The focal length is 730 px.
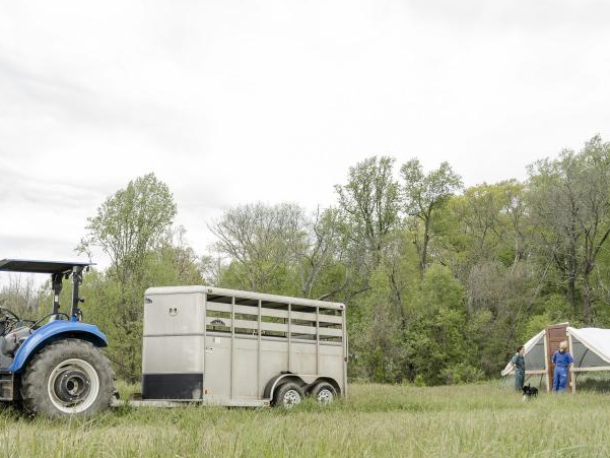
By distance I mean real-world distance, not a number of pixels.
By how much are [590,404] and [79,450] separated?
14.3 meters

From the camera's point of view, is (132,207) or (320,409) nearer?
(320,409)

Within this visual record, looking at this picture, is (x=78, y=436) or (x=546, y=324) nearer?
(x=78, y=436)

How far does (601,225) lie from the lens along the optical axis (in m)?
38.3

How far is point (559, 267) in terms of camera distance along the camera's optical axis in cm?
4068

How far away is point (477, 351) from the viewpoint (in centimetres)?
3877

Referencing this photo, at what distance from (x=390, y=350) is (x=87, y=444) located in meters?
34.0

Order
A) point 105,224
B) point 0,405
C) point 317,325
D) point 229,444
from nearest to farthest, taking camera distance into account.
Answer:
point 229,444, point 0,405, point 317,325, point 105,224

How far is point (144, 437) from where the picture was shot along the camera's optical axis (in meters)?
6.19

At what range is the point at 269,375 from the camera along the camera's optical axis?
46.2ft

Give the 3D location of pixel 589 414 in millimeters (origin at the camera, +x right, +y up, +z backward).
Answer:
(3783, -2480, -9962)

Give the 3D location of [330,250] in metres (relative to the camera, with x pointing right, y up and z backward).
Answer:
(1.49, -1.27, -43.72)

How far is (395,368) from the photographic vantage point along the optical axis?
37.9 metres

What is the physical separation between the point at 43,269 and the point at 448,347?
29527 millimetres

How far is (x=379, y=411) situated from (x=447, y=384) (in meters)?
24.7

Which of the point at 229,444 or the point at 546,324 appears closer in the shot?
the point at 229,444

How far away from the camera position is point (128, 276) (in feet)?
97.1

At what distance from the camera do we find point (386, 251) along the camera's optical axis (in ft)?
137

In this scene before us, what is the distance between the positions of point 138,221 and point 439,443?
28.0 meters

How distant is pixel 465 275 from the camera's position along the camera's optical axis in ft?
138

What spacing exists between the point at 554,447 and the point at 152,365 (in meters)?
8.96

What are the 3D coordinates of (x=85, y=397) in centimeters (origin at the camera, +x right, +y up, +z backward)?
(-345, -265, -1133)

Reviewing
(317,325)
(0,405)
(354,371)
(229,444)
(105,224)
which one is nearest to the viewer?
(229,444)
